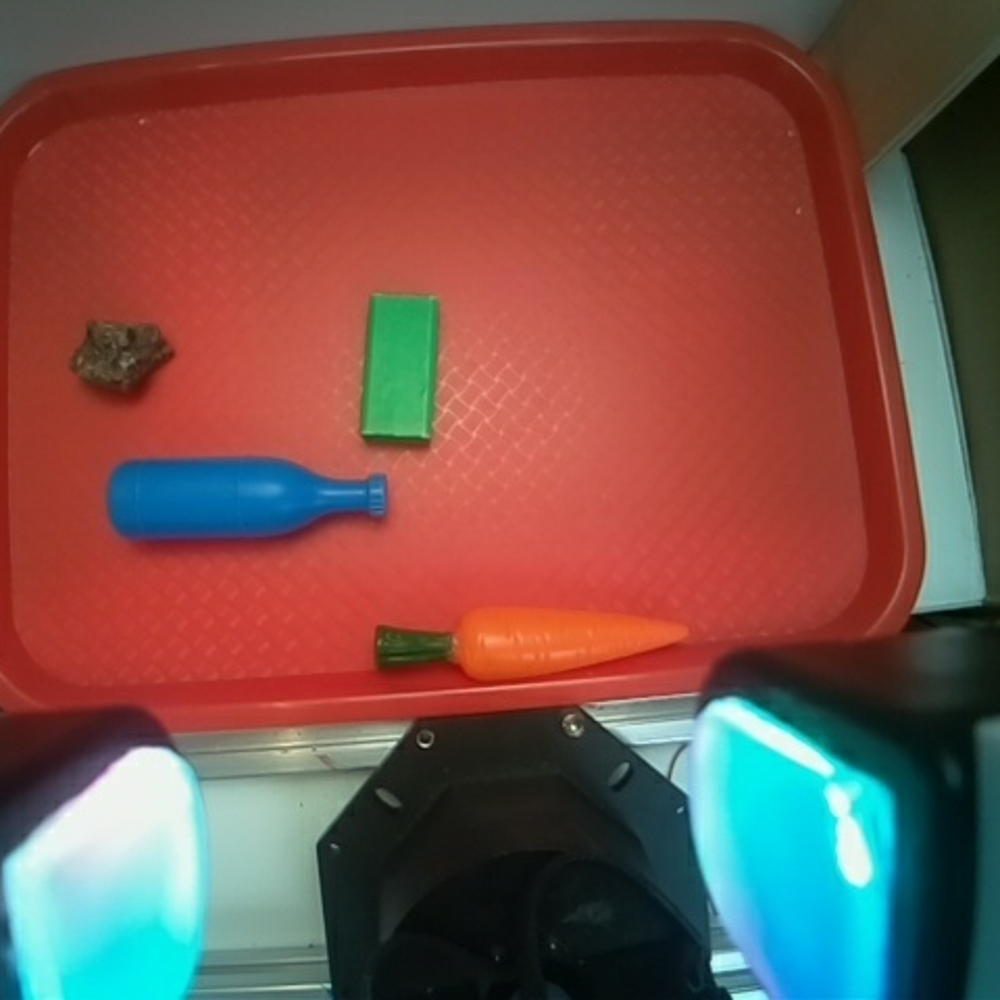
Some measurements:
<question>How far does the camera sit from the carrot seen at (540, 638)? Roughly is fine. Spell it out.</question>
<answer>Two hundred sixty-six millimetres.</answer>
<question>Set the gripper width for the bottle seen at (238, 503): how wide is it? Roughly is fine. Spell it out.</question>
<answer>Thirty-one millimetres.</answer>
<question>Work out how far the tray seen at (717, 253) is from the camera's viewpoint. Roughly is fine. Spell it out.</question>
<answer>Two hundred ninety-seven millimetres.</answer>
<question>Give me a length estimate for the green block seen at (403, 365). Roughly is fine. Spell it out.</question>
<answer>Sixty-one millimetres.</answer>
<question>If you measured the bottle seen at (238, 503) with a tape, what would you get along its longest side? Roughly is fine. Spell it out.</question>
<answer>One hundred nine millimetres.</answer>
<question>What's the grasp width for the green block seen at (403, 365)? Roughly is fine. Spell it out.</question>
<answer>Twenty-nine millimetres.</answer>
